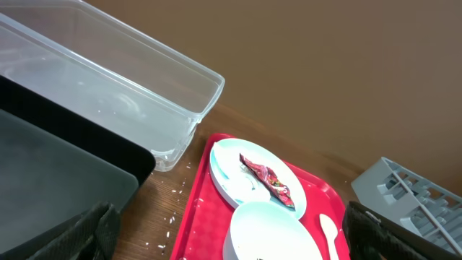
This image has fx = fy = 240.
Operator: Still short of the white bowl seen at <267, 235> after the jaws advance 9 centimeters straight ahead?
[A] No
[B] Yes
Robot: [B]
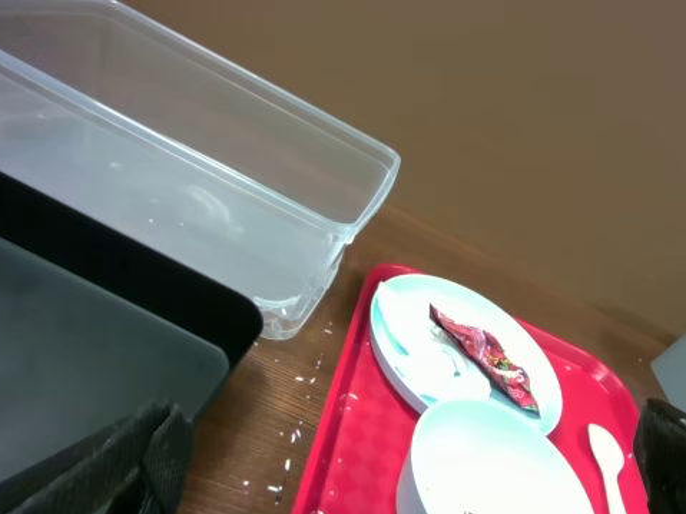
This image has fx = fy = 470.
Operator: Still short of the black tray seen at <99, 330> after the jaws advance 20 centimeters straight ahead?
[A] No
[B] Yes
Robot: [A]
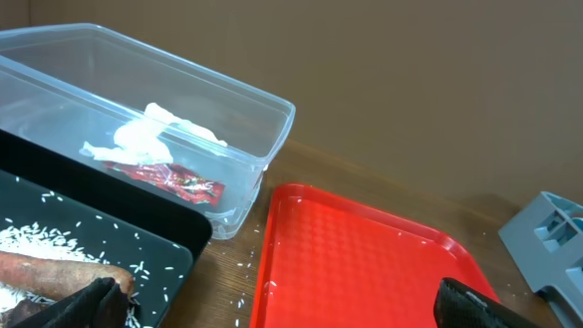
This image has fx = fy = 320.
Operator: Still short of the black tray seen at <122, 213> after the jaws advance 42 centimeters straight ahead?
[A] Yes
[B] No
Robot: [B]
